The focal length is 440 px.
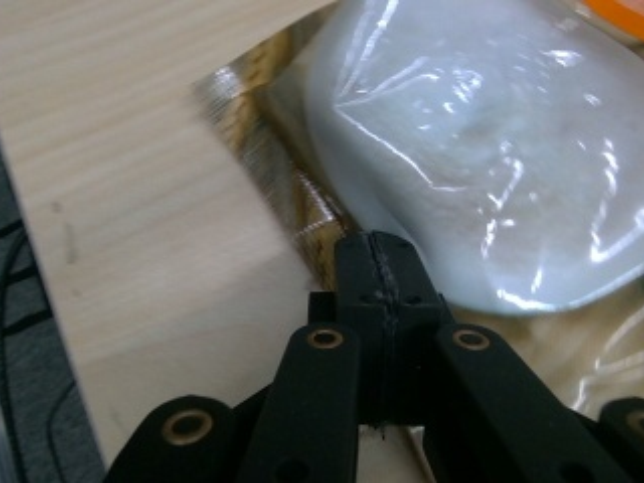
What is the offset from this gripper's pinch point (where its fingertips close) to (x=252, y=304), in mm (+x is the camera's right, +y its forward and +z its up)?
(-32, 10, -10)

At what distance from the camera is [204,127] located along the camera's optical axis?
140 mm

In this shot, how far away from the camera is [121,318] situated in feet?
0.410

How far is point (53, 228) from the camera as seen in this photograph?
134 mm

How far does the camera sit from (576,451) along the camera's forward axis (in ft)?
0.163

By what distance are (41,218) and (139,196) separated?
31mm

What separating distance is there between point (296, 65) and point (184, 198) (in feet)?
0.172

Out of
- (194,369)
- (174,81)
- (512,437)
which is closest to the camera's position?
(512,437)

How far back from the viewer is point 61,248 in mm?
132

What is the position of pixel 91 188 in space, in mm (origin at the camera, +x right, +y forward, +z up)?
(-71, 137, 17)

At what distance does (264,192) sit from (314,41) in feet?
0.159

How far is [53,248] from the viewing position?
0.433ft

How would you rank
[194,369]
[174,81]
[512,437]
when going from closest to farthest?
[512,437], [194,369], [174,81]

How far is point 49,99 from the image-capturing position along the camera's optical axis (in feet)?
0.479

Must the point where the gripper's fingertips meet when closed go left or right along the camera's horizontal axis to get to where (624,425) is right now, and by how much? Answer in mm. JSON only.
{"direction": "right", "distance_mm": 28}

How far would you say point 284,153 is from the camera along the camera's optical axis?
0.395 ft

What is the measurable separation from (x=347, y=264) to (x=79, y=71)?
12.1 centimetres

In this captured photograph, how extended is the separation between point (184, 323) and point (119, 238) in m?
0.033

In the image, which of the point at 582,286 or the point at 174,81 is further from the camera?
the point at 174,81

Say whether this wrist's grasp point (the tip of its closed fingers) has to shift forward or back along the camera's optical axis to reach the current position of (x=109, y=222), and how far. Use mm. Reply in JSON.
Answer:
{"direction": "forward", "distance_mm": 20}

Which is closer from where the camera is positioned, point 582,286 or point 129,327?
point 582,286

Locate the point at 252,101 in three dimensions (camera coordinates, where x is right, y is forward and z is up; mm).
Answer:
(-22, 140, 45)

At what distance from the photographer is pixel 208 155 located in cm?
13.7

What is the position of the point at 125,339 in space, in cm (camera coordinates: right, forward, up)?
(-5.5, 12.3, -2.7)

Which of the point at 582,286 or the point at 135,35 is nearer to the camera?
the point at 582,286

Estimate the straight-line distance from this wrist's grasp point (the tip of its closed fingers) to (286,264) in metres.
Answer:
0.025

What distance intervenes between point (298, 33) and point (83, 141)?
0.257ft
